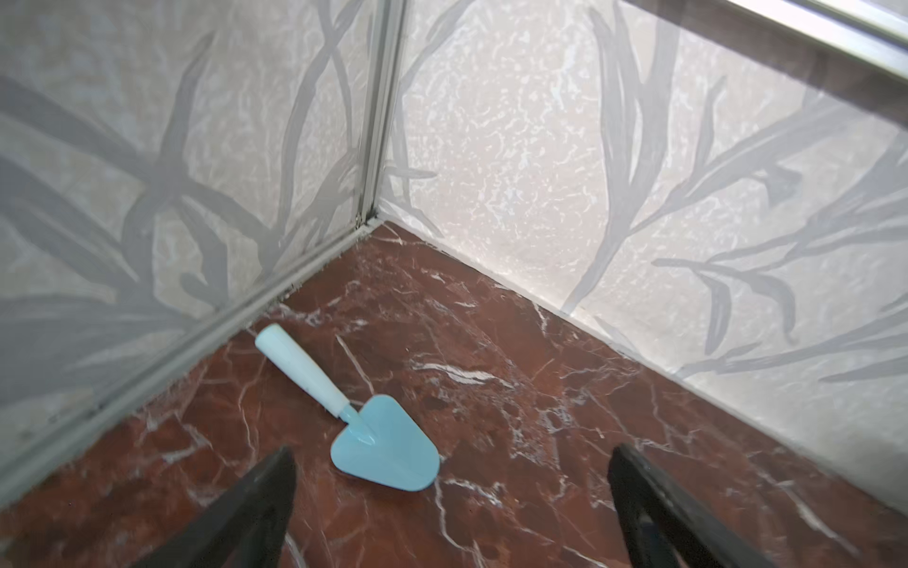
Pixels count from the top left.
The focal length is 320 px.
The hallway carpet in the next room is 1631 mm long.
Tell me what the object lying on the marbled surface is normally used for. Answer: It is normally used for digging or scooping, such as moving soil or sand.
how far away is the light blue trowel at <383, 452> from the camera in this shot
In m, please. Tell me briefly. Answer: Approximately 0.280 metres.
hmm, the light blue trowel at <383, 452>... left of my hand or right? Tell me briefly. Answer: Left, that's it.
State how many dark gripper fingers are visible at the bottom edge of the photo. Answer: There are two dark gripper fingers visible.
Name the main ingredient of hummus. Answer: Chickpeas
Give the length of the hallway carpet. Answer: 1631 mm
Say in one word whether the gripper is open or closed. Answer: Open
